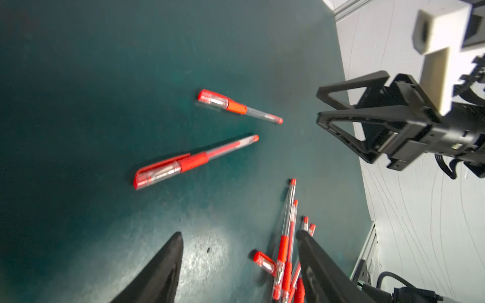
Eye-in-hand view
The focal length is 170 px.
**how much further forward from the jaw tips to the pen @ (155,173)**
0.051 meters

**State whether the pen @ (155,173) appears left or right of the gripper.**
left

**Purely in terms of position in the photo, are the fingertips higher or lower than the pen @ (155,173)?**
lower

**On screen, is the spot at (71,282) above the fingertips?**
no

